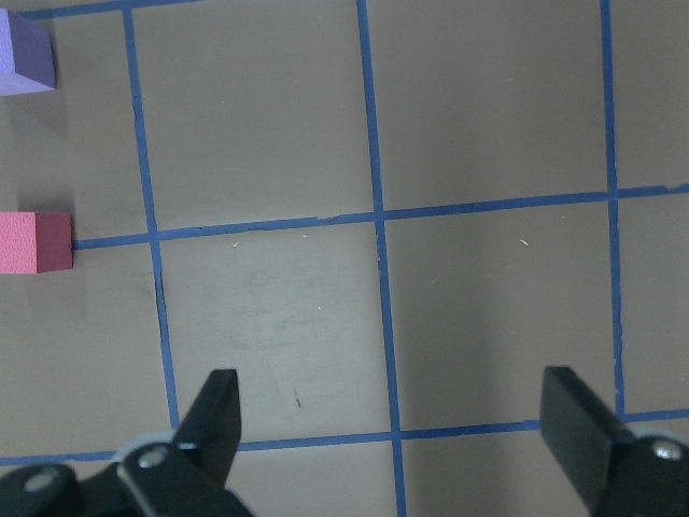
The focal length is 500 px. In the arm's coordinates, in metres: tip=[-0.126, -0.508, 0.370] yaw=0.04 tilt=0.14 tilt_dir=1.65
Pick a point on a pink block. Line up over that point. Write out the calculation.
Pink block: pixel (34, 237)
Spot straight below the gripper: (375, 270)
Gap right in the picture ≈ -0.322 m
Gap up in the picture ≈ 0.042 m
Picture right, in the arm's axes = (cos(yaw), sin(yaw)) = (cos(0.04), sin(0.04)) = (0.999, 0.040)
Picture up, in the arm's axes = (-sin(yaw), cos(yaw)) = (-0.040, 0.999)
Move = gap right × picture right + gap up × picture up = -0.322 × (0.999, 0.040) + 0.042 × (-0.040, 0.999) = (-0.323, 0.029) m
New position = tip + move = (-0.126, -0.508) + (-0.323, 0.029) = (-0.449, -0.479) m
Length of the move = √((-0.323)² + 0.029²) = 0.324 m
Lined up before the move (within 0.02 m)? 0.324 ≥ 0.02, so no
